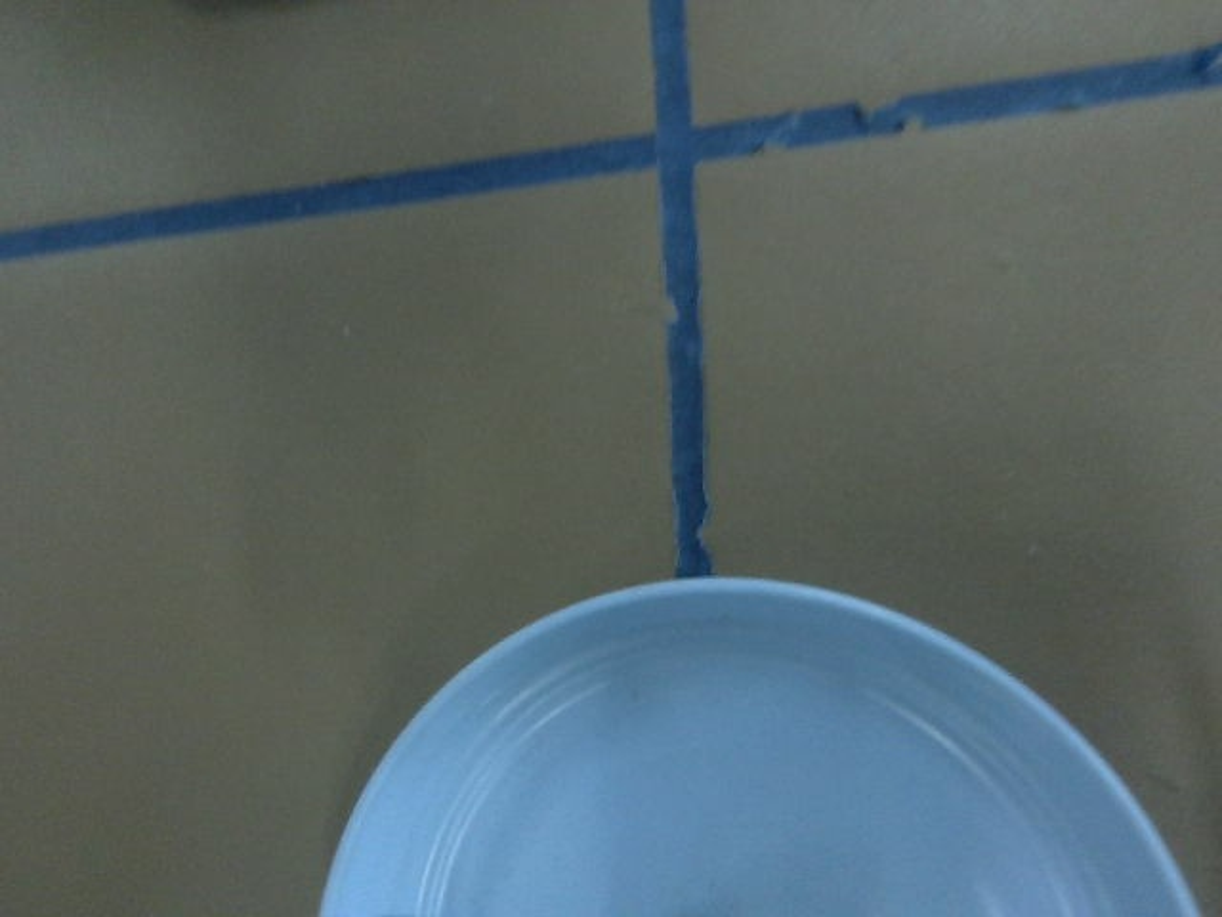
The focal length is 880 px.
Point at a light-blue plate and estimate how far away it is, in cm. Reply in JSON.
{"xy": [690, 746], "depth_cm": 22.1}
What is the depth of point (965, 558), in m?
0.21
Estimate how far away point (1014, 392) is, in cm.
21.5
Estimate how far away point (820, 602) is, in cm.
19.9
